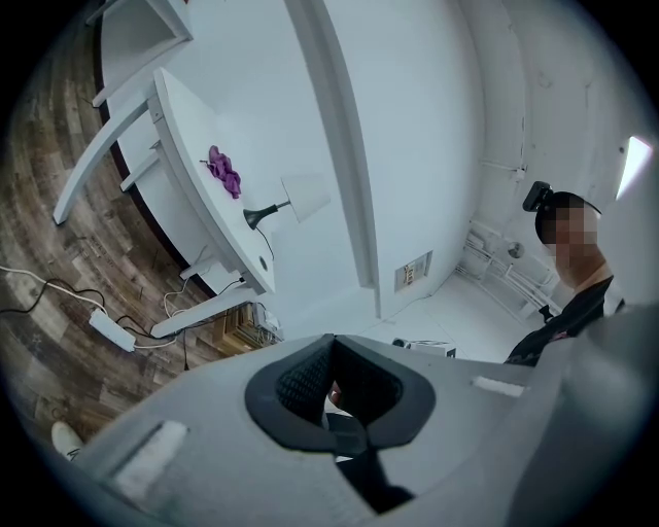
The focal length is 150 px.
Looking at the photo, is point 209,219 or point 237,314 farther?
point 237,314

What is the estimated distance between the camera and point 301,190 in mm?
557

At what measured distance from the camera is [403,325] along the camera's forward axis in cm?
187.2

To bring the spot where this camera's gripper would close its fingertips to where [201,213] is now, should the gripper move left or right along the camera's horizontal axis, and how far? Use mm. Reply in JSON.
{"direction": "left", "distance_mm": 354}

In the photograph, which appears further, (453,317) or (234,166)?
(453,317)

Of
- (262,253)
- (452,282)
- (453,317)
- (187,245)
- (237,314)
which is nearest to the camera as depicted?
(262,253)

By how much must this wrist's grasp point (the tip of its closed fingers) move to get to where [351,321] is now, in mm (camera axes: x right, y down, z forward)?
(251, 753, 1799)

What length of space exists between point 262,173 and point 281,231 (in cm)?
38.3

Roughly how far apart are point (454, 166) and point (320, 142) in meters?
1.229

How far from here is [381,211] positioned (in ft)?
3.464

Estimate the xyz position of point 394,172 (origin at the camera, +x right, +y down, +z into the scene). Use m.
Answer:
(0.427, -0.582, 0.931)

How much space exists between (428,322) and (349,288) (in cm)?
127.6

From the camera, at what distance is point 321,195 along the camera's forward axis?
24.05 inches

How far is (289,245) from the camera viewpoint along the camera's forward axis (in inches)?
43.02

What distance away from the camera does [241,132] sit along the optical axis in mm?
628

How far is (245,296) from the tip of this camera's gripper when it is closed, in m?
0.554

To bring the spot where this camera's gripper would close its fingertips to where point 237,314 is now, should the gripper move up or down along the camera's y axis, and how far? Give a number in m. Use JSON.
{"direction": "down", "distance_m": 0.371}

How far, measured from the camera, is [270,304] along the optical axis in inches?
51.27

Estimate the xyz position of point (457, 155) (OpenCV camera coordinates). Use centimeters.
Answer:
(115.1, -94.0, 103.4)

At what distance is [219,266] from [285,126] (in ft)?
3.280

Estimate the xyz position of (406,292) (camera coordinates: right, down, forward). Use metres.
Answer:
(0.940, 0.429, 1.832)

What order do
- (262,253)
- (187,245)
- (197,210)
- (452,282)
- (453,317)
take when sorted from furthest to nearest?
(452,282)
(453,317)
(187,245)
(262,253)
(197,210)

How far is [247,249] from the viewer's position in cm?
47.0

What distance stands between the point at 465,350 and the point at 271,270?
2.342 meters

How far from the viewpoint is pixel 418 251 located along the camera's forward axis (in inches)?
58.24

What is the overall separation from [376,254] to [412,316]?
1.293 metres

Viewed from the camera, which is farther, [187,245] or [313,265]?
[313,265]
